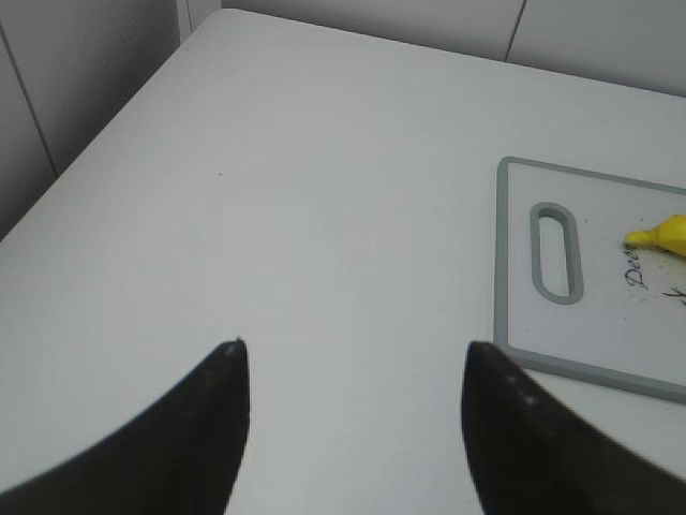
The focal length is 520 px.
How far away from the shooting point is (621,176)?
1.714 ft

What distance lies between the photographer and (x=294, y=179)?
1.620ft

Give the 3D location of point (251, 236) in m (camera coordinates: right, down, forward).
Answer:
(-0.080, -0.005, 0.445)

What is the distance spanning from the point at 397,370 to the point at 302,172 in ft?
0.712

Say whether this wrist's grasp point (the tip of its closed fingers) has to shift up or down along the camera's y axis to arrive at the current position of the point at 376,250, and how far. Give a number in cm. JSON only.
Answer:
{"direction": "up", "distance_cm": 2.5}

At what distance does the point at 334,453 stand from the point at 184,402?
264 mm

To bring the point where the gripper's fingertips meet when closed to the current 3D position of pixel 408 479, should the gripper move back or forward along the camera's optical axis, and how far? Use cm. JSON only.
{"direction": "forward", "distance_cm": 20.7}

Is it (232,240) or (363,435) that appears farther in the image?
(232,240)

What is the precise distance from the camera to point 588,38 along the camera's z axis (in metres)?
0.634

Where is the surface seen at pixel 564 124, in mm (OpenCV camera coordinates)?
(236, -126, 571)

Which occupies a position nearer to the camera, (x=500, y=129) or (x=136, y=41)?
(x=500, y=129)

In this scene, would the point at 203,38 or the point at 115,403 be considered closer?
the point at 115,403

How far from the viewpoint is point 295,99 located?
0.575 metres

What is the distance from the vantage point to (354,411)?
352 mm

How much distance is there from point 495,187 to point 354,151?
0.141 meters

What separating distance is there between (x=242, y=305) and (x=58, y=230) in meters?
0.172

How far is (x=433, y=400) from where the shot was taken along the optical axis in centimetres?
36.1

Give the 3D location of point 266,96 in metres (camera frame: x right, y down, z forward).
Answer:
(-0.087, -0.159, 0.576)

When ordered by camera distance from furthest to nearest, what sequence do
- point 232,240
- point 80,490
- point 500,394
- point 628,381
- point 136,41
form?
point 136,41
point 232,240
point 628,381
point 500,394
point 80,490

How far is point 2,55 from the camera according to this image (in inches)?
16.87

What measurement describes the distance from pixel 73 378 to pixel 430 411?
0.240 meters

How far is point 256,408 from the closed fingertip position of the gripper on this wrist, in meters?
0.249

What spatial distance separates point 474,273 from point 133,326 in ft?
0.876

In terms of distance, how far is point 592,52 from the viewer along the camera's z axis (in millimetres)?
645

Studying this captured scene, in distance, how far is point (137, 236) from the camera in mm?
437

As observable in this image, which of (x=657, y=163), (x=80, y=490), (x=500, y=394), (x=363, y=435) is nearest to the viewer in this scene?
(x=80, y=490)

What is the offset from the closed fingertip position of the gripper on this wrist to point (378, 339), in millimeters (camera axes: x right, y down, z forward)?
(22, 40, 269)
